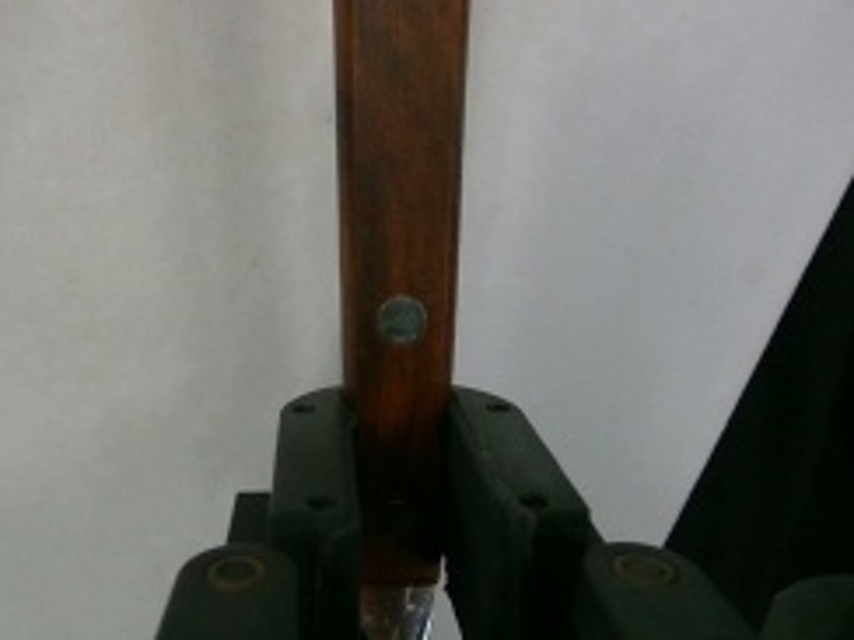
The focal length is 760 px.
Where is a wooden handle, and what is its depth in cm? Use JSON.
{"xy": [400, 15], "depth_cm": 7.2}
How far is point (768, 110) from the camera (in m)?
0.132
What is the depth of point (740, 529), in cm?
20.9
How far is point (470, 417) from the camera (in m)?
0.087
